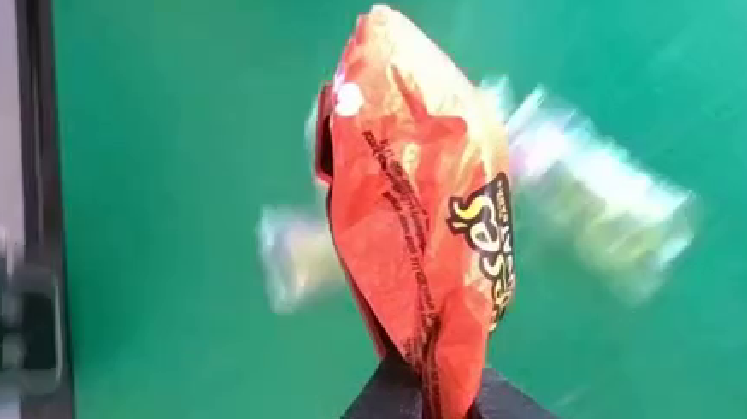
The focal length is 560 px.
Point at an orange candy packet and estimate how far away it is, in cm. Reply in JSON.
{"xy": [412, 165], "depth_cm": 7.9}
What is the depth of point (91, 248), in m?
0.235
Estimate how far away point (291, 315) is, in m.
0.218
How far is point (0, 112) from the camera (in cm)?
25.3
